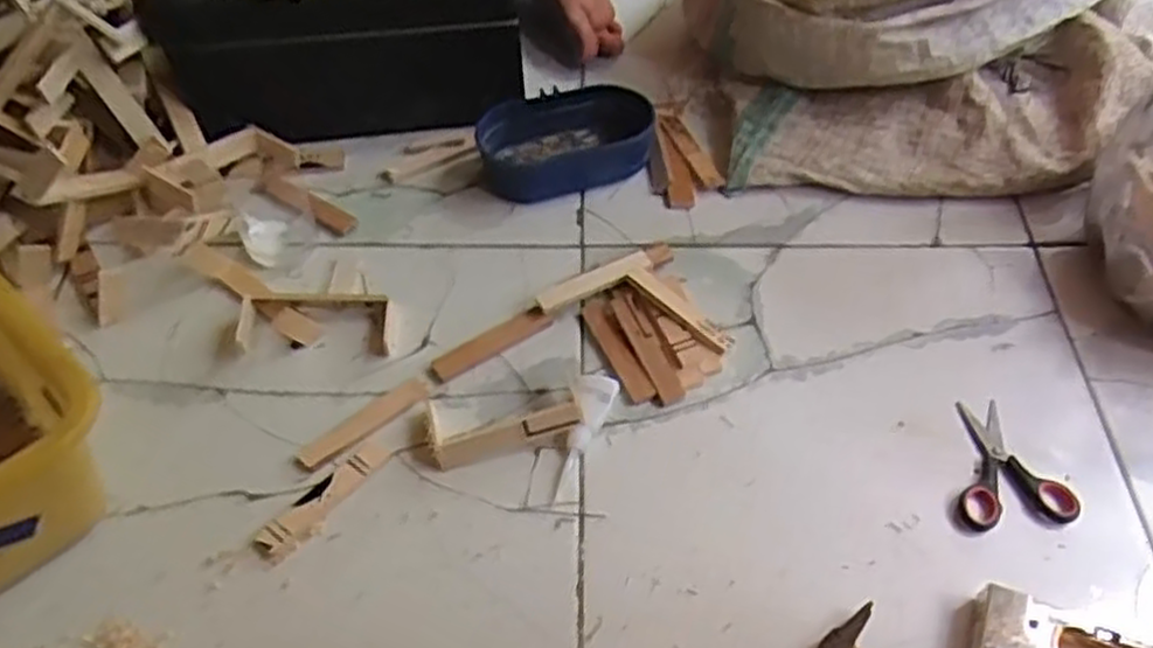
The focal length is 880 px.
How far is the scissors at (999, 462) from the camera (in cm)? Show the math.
Opposite edges: (990, 401), (990, 530)
Actual size parallel to the image plane ≈ 9.4 cm
Apparent size = 530 − 401 = 129 px
Depth = focal length × actual size / apparent size = 880 × 9.4 / 129 = 64.1 cm
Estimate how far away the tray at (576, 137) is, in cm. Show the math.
Opposite edges: (480, 158), (655, 120)
Actual size parallel to the image plane ≈ 15.7 cm
Apparent size = √((655 − 480)² + (158 − 120)²) = 179 px
Depth = focal length × actual size / apparent size = 880 × 15.7 / 179 = 77.2 cm
